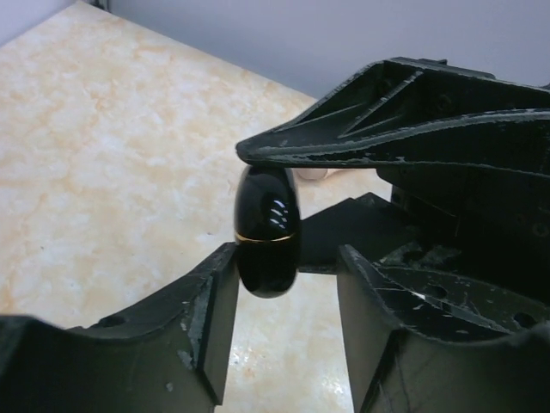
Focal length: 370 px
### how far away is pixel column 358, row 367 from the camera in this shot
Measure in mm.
Approximately 101 millimeters.

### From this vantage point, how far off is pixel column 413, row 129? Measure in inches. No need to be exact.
About 5 inches.

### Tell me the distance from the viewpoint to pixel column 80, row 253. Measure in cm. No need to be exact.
Approximately 41 centimeters.

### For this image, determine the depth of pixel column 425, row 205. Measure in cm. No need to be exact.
About 17 centimeters.

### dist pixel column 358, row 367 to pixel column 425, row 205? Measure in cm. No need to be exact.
They're about 10 centimeters apart.

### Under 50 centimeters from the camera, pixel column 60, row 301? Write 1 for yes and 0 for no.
1

